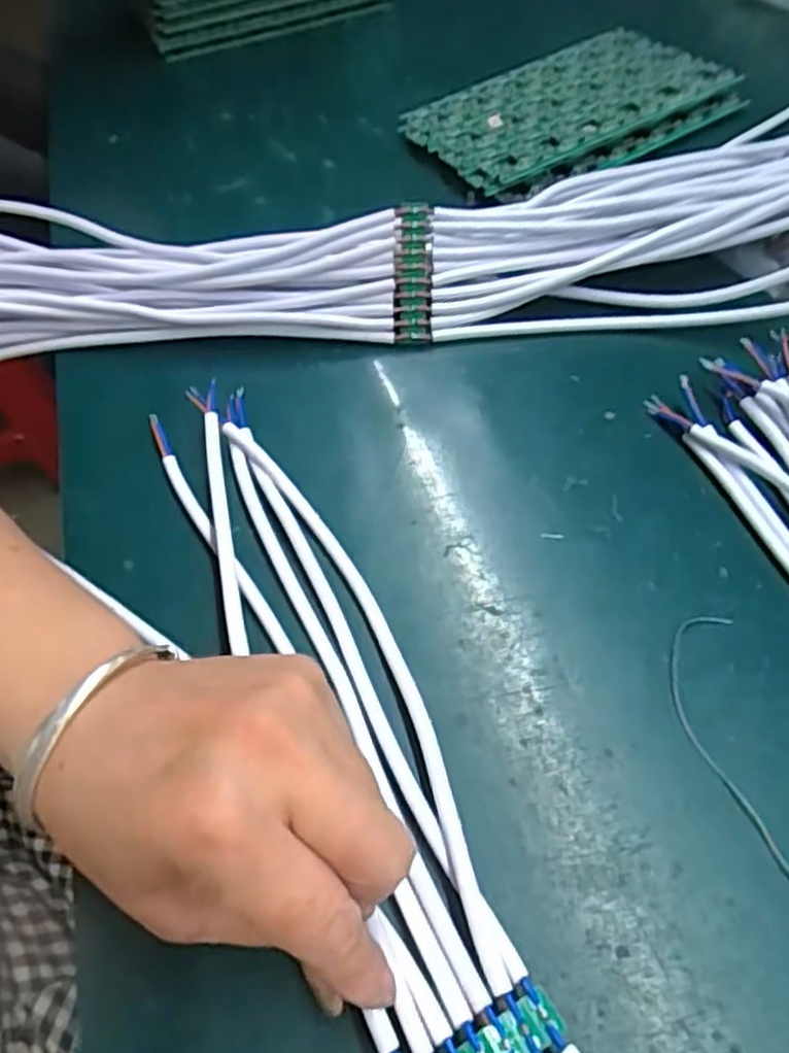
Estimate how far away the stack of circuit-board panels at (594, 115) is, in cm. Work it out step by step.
Edge pixels: (399, 128), (745, 104)
Physical size ≈ 24.2 cm
Apparent size = √((745 - 399)² + (128 - 104)²) = 347 px
Focal length ≈ 760 px
Depth = focal length · physical size / apparent size = 760 · 24.2 / 347 = 53.0 cm
